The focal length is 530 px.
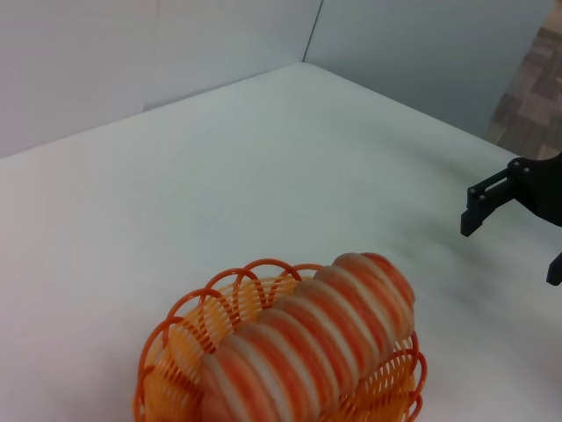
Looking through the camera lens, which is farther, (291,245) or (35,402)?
(291,245)

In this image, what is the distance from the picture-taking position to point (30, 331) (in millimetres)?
303

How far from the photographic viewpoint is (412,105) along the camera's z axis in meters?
0.830

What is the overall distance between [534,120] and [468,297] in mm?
2911

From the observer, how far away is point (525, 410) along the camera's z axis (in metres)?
0.355

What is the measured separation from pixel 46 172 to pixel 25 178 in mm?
18

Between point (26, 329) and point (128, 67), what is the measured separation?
0.286 meters

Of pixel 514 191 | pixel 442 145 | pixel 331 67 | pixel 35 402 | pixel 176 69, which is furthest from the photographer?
pixel 331 67

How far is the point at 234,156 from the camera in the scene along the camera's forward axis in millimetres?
534

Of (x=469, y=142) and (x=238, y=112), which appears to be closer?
(x=238, y=112)

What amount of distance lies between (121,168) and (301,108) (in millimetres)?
296

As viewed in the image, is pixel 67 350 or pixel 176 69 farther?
pixel 176 69

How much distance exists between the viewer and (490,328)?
0.417m

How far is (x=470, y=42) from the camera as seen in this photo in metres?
0.760

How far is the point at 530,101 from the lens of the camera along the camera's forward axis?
9.907 feet

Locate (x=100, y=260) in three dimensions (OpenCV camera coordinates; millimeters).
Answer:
(-118, 32, 363)

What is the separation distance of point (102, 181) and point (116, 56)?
0.406 feet

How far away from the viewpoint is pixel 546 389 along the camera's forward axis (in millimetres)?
377

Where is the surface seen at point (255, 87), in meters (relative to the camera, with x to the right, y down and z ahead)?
(-0.025, -0.166, 0.705)

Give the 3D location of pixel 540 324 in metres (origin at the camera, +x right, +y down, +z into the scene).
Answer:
(0.215, 0.090, 0.438)

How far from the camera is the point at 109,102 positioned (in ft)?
1.660

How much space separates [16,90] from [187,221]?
16.2 cm

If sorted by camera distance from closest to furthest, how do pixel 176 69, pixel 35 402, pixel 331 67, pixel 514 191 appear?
pixel 35 402 < pixel 514 191 < pixel 176 69 < pixel 331 67
